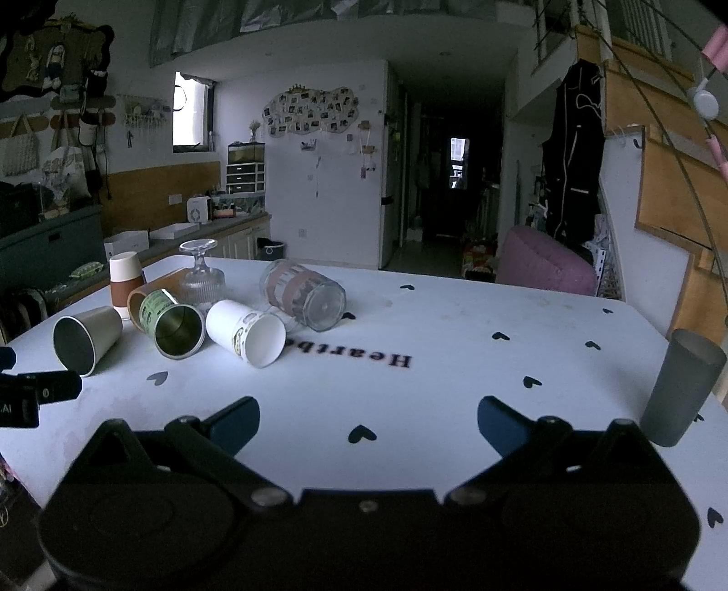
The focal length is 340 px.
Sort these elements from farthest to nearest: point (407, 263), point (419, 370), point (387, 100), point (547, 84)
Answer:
point (407, 263)
point (387, 100)
point (547, 84)
point (419, 370)

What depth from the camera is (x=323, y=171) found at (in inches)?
103.18

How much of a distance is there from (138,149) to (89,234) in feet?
3.043

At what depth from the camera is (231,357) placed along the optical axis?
14.80 inches

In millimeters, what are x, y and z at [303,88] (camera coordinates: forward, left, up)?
(2361, 578, 1926)

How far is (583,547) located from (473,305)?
1.732ft

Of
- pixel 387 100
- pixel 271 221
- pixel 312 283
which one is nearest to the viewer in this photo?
pixel 312 283

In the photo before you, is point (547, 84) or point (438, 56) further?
point (438, 56)

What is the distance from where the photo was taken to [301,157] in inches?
102.49

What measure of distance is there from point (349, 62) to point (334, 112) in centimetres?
47.6

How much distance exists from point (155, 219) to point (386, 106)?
198.9 cm

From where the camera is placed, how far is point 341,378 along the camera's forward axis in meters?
0.351

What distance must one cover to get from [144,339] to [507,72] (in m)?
2.947

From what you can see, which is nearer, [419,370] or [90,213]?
[419,370]

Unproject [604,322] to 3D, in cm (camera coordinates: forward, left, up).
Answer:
(49.3, -40.7, -1.1)

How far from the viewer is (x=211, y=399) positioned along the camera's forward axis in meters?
0.302

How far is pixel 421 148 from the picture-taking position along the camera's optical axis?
3726 mm

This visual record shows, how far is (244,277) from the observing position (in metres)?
0.633

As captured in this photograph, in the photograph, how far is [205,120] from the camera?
248.8cm

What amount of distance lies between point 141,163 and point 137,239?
77.4 cm

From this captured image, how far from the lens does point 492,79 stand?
2318mm

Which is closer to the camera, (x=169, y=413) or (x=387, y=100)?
(x=169, y=413)

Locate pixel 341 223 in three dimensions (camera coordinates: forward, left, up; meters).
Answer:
(2.764, 0.247, 0.773)
